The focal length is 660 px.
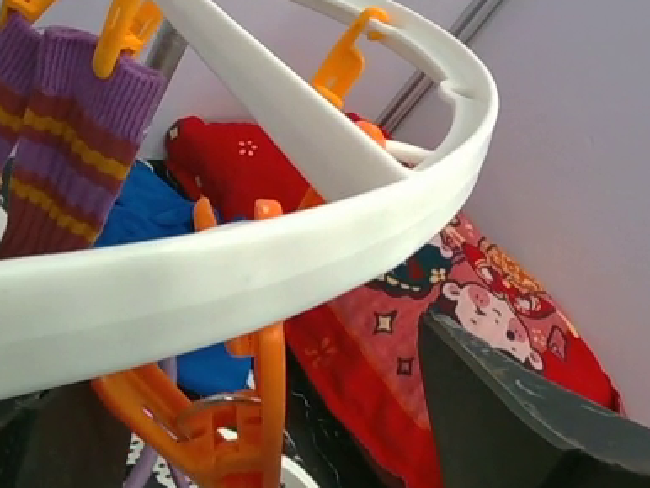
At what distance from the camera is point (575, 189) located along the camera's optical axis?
93.8cm

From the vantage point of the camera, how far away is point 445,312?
2.553 feet

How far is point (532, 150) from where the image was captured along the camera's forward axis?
0.975 m

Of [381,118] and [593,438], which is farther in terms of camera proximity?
[381,118]

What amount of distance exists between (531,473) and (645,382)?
2.991 ft

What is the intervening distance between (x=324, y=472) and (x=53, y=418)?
26.40 inches

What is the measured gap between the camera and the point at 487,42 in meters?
1.005

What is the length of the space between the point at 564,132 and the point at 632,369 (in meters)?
0.338

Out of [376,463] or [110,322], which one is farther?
[376,463]

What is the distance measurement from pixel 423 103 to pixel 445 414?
1.004 m

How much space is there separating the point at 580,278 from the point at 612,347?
102 millimetres

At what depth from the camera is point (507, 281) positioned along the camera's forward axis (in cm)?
88.2

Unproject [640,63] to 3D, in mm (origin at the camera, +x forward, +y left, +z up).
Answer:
(868, -411, 236)

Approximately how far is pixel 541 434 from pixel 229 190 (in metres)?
0.751

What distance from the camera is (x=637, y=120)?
34.51 inches

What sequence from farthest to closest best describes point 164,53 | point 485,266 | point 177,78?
point 485,266, point 177,78, point 164,53

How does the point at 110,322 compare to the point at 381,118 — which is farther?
the point at 381,118

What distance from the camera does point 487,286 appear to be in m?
0.823

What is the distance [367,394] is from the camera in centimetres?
74.8

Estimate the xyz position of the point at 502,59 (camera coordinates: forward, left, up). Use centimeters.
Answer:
(99.2, -26.5, 27.6)

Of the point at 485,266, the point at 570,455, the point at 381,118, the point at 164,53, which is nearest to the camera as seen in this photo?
the point at 570,455

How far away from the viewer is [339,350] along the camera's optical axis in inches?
30.16

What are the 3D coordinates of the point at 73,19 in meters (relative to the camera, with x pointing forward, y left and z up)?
(0.645, 0.254, 0.226)
